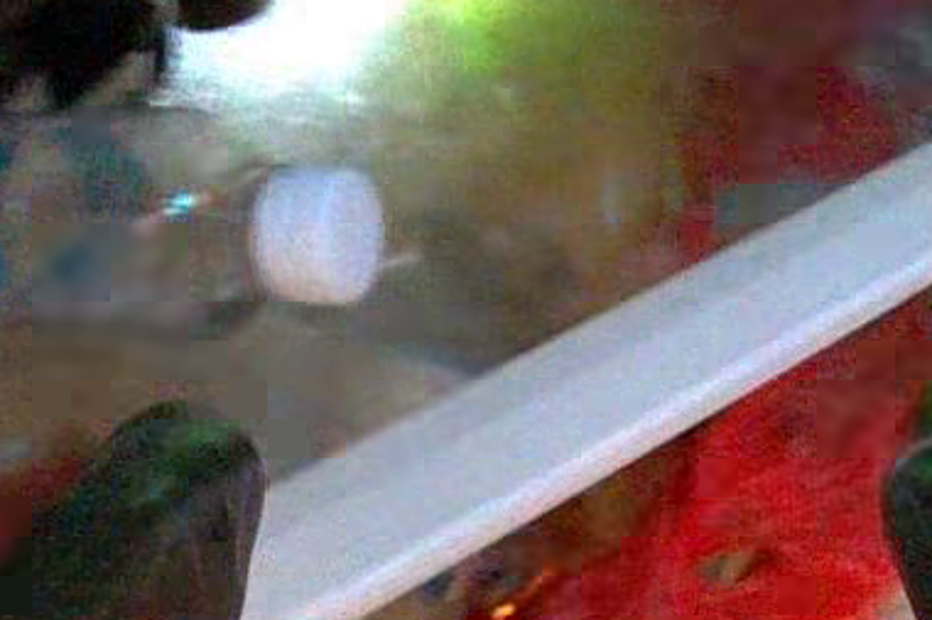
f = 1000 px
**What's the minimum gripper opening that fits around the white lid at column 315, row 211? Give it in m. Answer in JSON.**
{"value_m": 0.029}

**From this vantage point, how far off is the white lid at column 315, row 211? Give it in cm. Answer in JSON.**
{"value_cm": 20.9}

